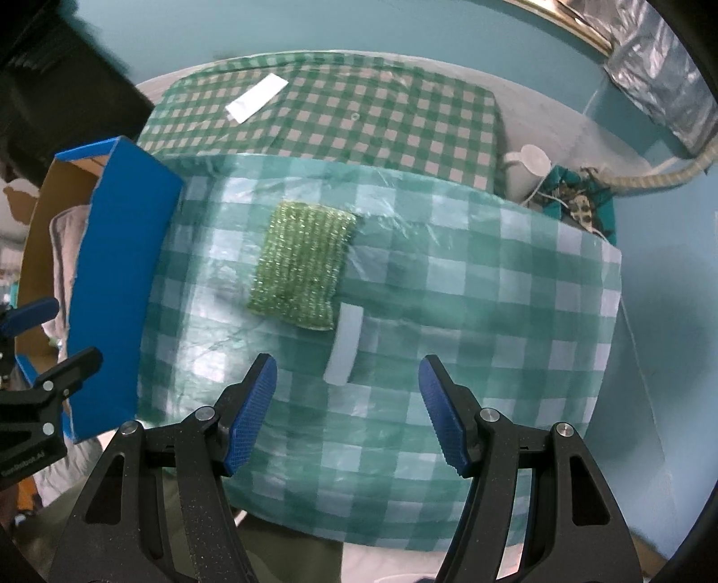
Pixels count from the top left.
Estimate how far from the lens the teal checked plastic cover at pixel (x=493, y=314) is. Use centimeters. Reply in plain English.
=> The camera's distance to the teal checked plastic cover at pixel (x=493, y=314) comes out to 21.9 centimeters.
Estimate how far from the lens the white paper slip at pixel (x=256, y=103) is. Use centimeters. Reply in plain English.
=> The camera's distance to the white paper slip at pixel (x=256, y=103) comes out to 63.7 centimeters.
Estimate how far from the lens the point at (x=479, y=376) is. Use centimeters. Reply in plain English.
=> The camera's distance to the point at (x=479, y=376) comes out to 21.5 centimeters.
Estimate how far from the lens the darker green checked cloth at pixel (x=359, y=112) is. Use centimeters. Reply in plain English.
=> The camera's distance to the darker green checked cloth at pixel (x=359, y=112) comes out to 60.9 centimeters.
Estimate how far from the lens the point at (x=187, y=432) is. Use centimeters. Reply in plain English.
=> The camera's distance to the point at (x=187, y=432) comes out to 6.4 centimeters.
